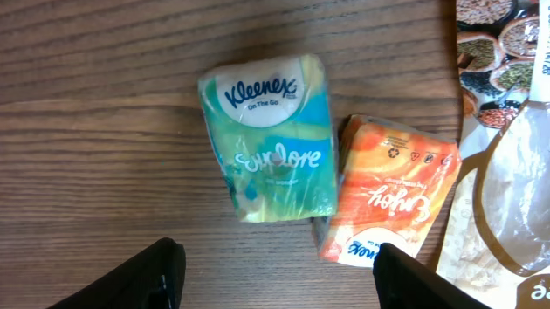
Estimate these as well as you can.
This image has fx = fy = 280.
Q1. the depth at the spot at [397, 33], in mm?
A1. Seen from the camera, the spot at [397, 33] lies at a depth of 132mm.

Q2. If I drew a straight line from the spot at [266, 47] to the spot at [250, 237], how long would it be, in mm?
A2. Going straight from the spot at [266, 47] to the spot at [250, 237] covers 112mm.

Q3. From the camera, how far is the spot at [450, 275], in mm?
A3. From where the picture was taken, the spot at [450, 275] is about 169mm away.

Q4. How long would a straight line from the spot at [345, 184] to the spot at [450, 275] be, in mm?
A4. From the spot at [345, 184] to the spot at [450, 275] it is 101mm.

Q5. Answer this for the image: the spot at [345, 184] closer to the camera than the spot at [250, 237]?
A5. yes

Q6. How far into the scene is the spot at [266, 47], counting from the camera, in mm?
A6. Judging by eye, the spot at [266, 47] is 136mm from the camera.

Q7. Give me the depth of the spot at [432, 77]. Answer in mm.
A7. From the lens, the spot at [432, 77] is about 139mm away.

Q8. What's the depth of the spot at [165, 31] in this frame, in mm?
A8. Judging by eye, the spot at [165, 31] is 134mm from the camera.

